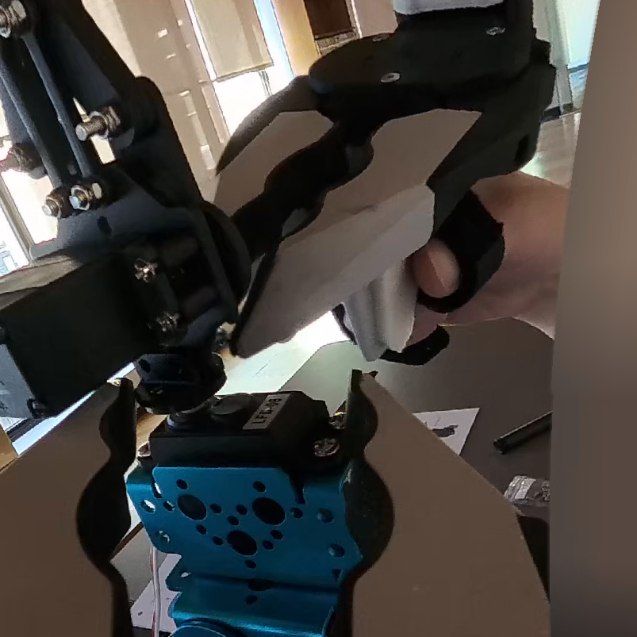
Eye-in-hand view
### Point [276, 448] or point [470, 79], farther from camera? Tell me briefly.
point [470, 79]

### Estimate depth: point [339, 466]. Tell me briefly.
Around 0.135 metres.

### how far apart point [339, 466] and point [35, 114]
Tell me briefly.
0.091 metres or so.

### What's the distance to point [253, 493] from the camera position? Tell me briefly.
Roughly 0.138 metres from the viewpoint.

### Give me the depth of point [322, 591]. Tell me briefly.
Point [322, 591] sits about 0.143 metres away.

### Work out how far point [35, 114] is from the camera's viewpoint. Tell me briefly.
Around 0.124 metres.

